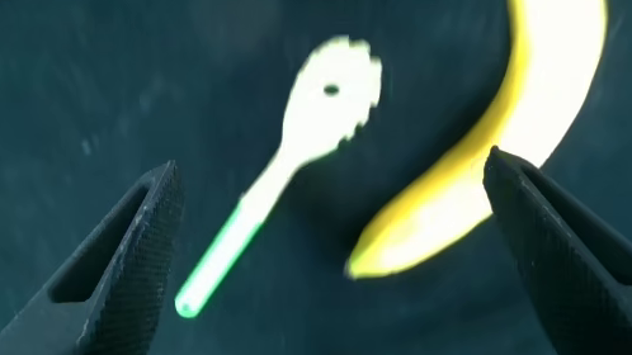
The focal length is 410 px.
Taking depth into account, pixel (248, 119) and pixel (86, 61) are 8.1 centimeters apart.
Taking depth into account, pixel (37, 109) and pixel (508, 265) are 27.1 centimeters apart.
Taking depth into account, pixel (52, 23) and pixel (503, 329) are 30.3 centimeters apart.
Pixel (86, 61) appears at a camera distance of 19.0 centimeters.
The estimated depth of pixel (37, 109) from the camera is 19.4 centimeters.
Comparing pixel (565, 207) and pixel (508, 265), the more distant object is pixel (508, 265).
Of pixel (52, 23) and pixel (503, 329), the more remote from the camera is pixel (503, 329).
